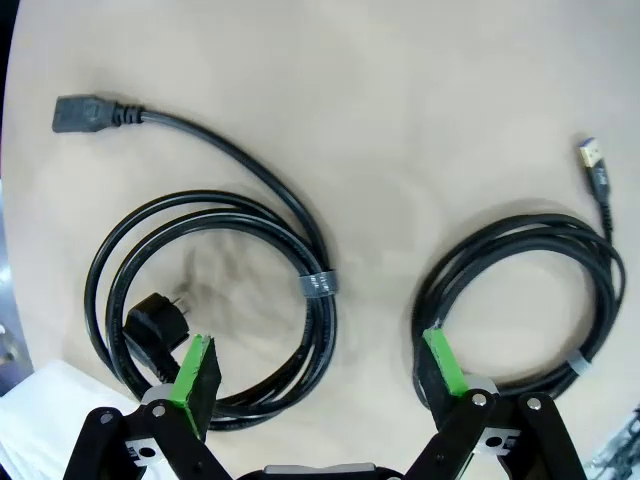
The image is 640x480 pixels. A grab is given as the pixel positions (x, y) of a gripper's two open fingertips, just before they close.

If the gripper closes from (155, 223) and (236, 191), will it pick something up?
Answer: No

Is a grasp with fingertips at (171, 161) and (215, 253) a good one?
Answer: Yes

